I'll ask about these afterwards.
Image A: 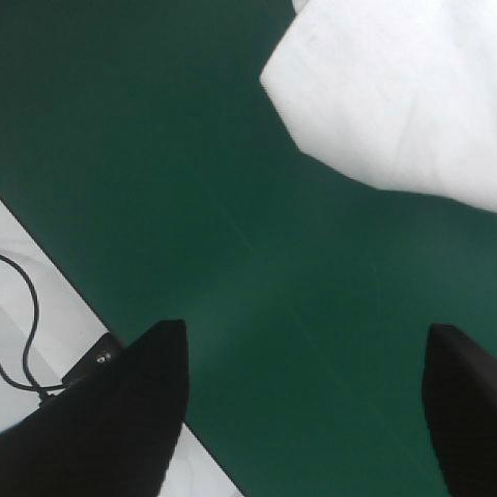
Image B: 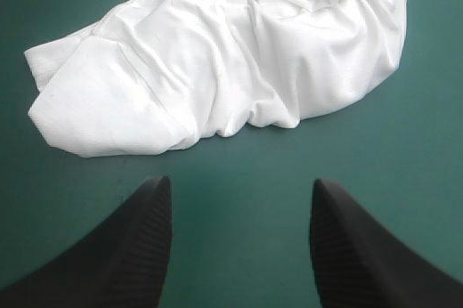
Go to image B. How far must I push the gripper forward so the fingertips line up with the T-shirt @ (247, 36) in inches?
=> 9.1 inches along the approach axis.
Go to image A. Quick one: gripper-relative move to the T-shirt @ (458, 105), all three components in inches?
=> It's 1.8 inches right, 2.1 inches up and 2.1 inches forward.
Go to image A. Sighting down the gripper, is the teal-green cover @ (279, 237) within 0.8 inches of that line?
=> yes
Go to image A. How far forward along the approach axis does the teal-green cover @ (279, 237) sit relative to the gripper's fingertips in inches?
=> Estimated 3.3 inches.
